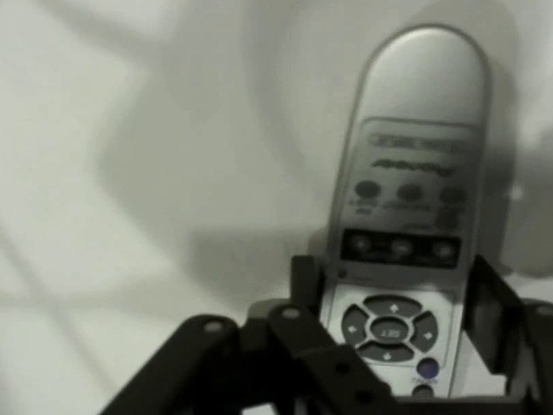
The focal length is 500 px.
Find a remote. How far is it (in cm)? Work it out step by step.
Location: (402, 221)
Endpoints: (334, 196), (476, 220)
Span in the image = √((476 − 334)² + (220 − 196)²) = 144 px
Physical span ≈ 4.1 cm
Depth = focal length × physical span ÷ span in the image = 500 × 4.1 ÷ 144 = 14.2 cm
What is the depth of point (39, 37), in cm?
15.8
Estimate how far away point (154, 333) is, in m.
0.187
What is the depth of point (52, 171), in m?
0.171
